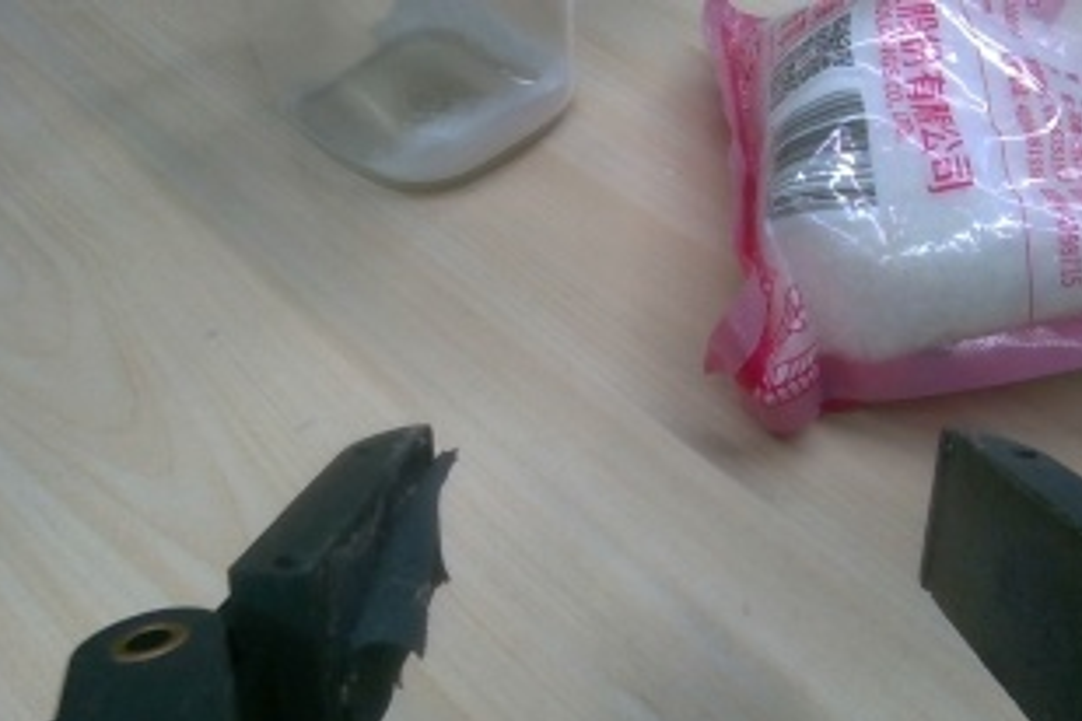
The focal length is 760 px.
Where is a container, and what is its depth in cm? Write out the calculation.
Position in the image: (418, 82)
Edge pixels: (271, 92), (569, 92)
Apparent span = 569 − 271 = 298 px
True span ≈ 9.0 cm
Depth = focal length × true span ÷ apparent span = 760 × 9.0 ÷ 298 = 23.0 cm
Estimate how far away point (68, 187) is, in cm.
20.2
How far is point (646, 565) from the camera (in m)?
0.149
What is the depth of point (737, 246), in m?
0.168
